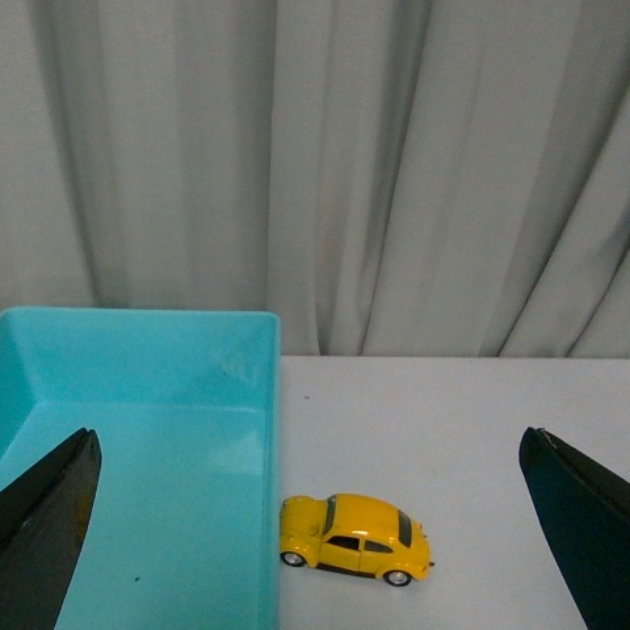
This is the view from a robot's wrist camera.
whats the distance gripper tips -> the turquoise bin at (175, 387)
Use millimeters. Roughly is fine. 391
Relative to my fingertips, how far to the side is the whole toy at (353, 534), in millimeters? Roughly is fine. 54 right
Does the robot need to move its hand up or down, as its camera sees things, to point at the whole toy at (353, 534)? down
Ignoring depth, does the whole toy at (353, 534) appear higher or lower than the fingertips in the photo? lower
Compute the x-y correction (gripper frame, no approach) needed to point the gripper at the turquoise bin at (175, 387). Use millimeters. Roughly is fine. 82 left / 224 down
